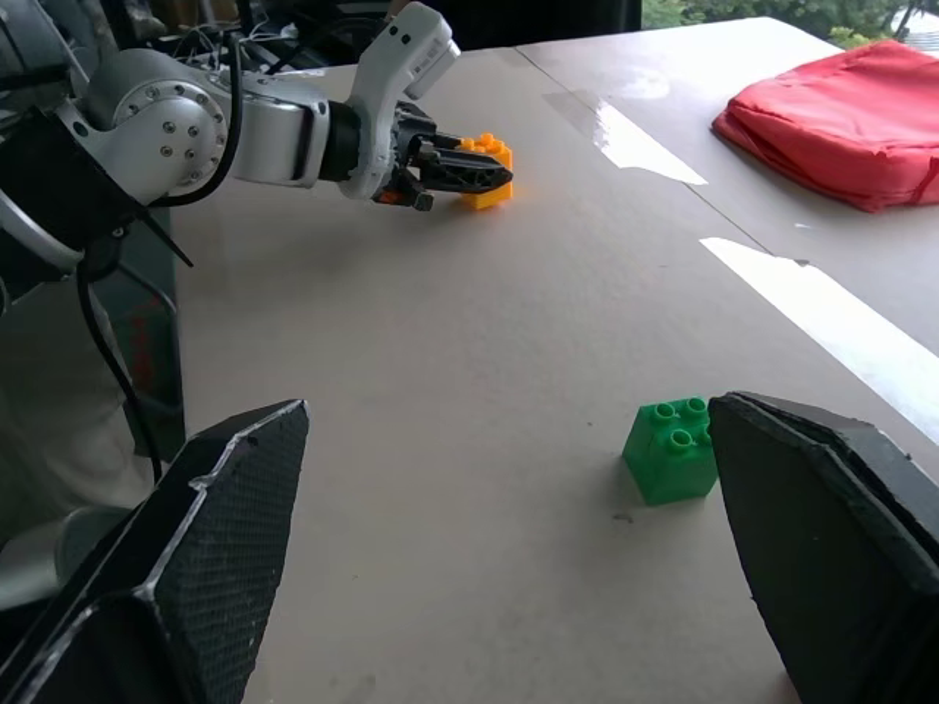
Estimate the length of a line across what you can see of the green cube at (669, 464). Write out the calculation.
Physical span ≈ 4.5 cm
Edges: (660, 404), (676, 501)
Apparent span = √((676 − 660)² + (501 − 404)²) = 98 px
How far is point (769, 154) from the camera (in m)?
0.47
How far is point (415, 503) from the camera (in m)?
0.25
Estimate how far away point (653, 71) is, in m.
0.62
